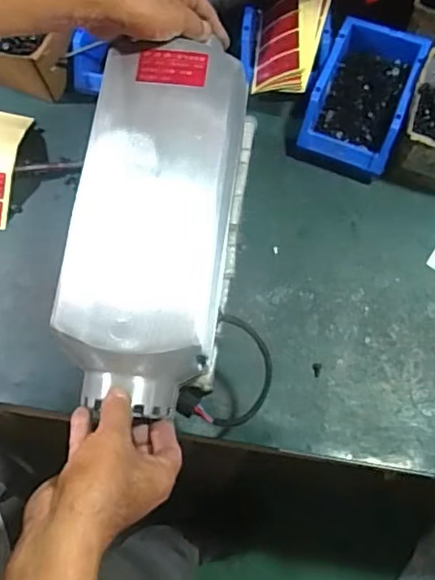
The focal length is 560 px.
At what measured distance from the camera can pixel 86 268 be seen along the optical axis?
1.585ft

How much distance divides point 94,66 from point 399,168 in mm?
429

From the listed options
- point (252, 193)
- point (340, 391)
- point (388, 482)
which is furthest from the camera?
point (388, 482)

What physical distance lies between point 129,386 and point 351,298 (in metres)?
0.31

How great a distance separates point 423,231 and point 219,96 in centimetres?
33.6

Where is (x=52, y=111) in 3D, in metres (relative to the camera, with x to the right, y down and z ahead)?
(-0.233, -0.252, 0.777)

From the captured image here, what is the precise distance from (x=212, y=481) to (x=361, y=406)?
71.9 centimetres

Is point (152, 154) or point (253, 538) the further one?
point (253, 538)

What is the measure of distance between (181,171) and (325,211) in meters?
0.27

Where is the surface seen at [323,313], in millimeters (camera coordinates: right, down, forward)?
(127, 27, 671)

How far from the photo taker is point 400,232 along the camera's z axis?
69.5 cm

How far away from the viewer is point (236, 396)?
0.65 m

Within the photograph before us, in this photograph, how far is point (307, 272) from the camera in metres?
0.69

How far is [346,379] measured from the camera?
64.8 centimetres

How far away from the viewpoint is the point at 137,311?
18.54 inches

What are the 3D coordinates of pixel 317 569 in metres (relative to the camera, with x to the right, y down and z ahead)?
(0.216, 0.597, 1.241)

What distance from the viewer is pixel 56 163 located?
73.4 centimetres

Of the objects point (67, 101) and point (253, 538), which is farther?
point (253, 538)

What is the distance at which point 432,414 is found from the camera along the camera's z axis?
0.63 m

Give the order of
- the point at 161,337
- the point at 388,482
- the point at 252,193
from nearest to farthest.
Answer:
1. the point at 161,337
2. the point at 252,193
3. the point at 388,482

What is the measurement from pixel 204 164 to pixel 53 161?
1.047 ft

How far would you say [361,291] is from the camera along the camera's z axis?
67.5 centimetres
